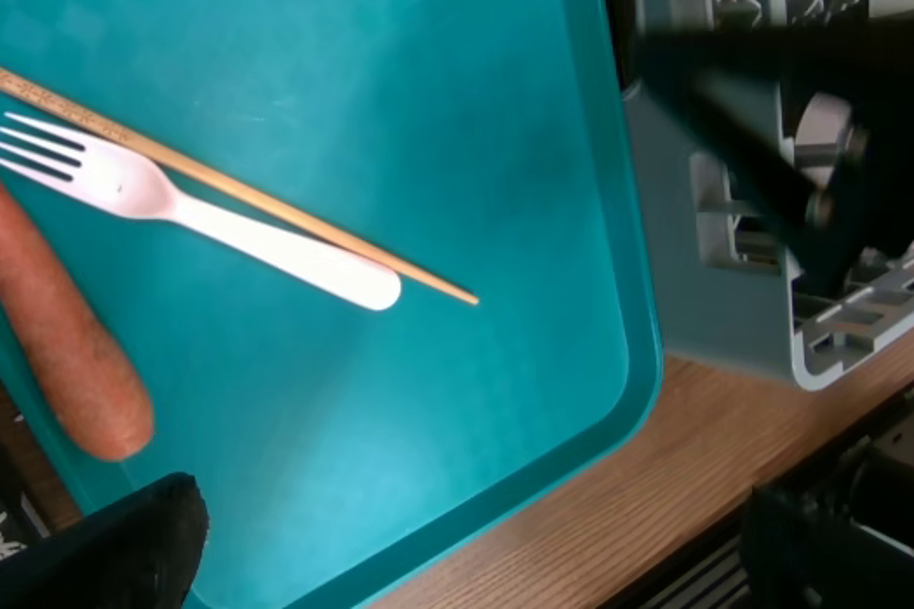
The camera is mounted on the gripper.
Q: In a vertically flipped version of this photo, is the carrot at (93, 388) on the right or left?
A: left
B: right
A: A
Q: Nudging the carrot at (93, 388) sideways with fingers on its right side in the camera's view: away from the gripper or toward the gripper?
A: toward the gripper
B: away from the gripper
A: B
